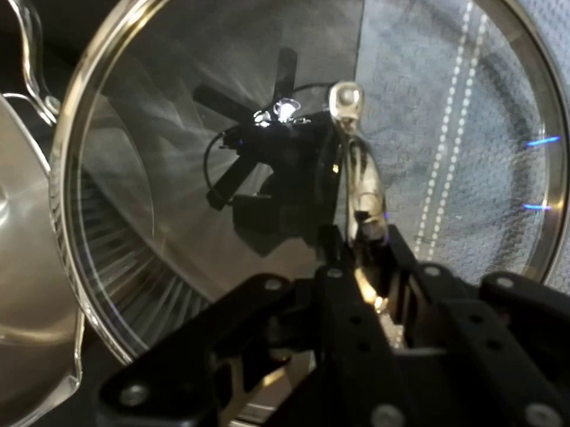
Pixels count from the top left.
The distance between the camera and the surface at column 411, row 362 comes out to 9 centimeters.
The camera sees the surface at column 395, row 40 at a depth of 25 centimeters.
Measured from the camera, the surface at column 412, row 274 is 13 centimeters away.
